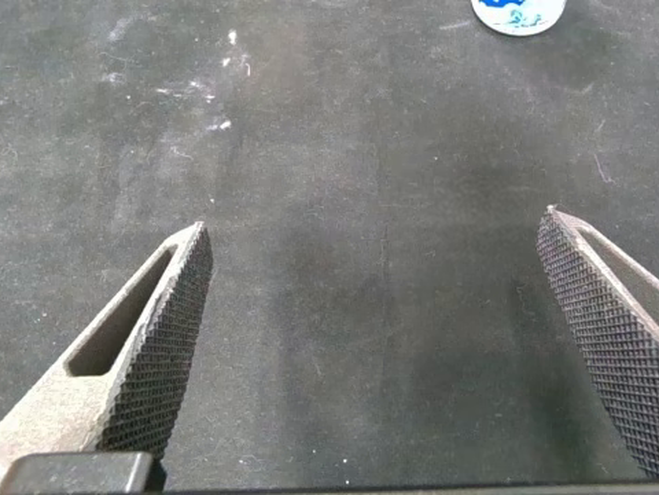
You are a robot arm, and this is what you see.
<question>what is distance of the spot at [73, 260] to the camera
a) 1.185 m
b) 0.205 m
c) 0.367 m
d) 0.660 m</question>
<answer>b</answer>
<question>Please report the distance between the lens and the spot at [364, 47].
a) 0.132 m
b) 0.076 m
c) 0.230 m
d) 0.401 m</question>
<answer>c</answer>
<question>How far away does the spot at [451, 294] sit from the point where this was shot?
a) 0.191 m
b) 0.294 m</question>
<answer>a</answer>
<question>Estimate depth: the spot at [452, 404].
a) 0.178 m
b) 0.376 m
c) 0.546 m
d) 0.259 m</question>
<answer>a</answer>
